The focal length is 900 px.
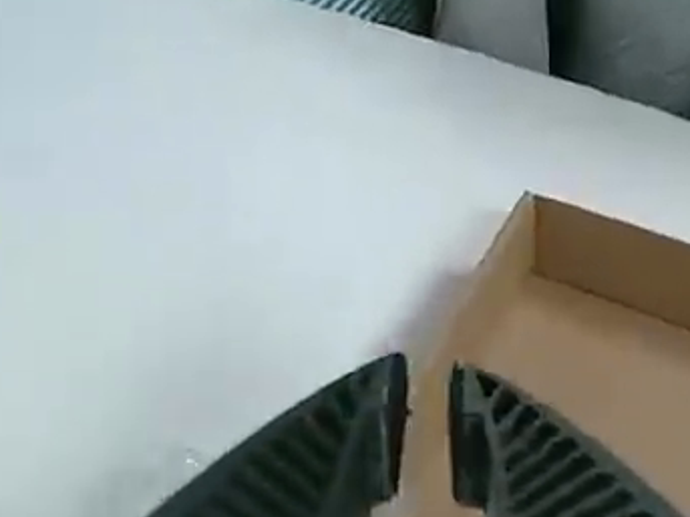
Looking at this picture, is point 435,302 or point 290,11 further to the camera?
point 290,11

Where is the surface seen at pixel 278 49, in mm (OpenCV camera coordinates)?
(-35, -113, 497)

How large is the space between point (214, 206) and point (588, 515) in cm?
35.2

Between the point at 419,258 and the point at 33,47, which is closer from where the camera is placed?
the point at 419,258

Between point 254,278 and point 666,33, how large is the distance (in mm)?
233

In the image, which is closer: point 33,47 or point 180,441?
point 180,441

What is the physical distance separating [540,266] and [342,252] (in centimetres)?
8.8

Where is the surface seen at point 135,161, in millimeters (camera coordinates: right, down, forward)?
(-100, -47, 455)

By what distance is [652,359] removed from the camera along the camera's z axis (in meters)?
0.350

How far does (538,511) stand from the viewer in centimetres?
9.6

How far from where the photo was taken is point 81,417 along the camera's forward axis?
371 mm

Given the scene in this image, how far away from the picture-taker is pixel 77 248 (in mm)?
425

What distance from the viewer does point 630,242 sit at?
34.1 cm

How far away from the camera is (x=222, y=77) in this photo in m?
0.488

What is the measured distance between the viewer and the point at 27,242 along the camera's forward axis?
0.430m

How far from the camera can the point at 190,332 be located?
15.31 inches

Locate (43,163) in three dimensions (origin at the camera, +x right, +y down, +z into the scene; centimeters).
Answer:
(-14.3, -4.6, 46.1)

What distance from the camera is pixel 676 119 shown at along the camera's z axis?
0.431 metres

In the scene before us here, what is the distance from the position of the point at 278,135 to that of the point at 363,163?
47mm

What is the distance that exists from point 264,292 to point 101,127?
13.9 centimetres

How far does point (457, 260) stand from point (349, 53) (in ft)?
0.499
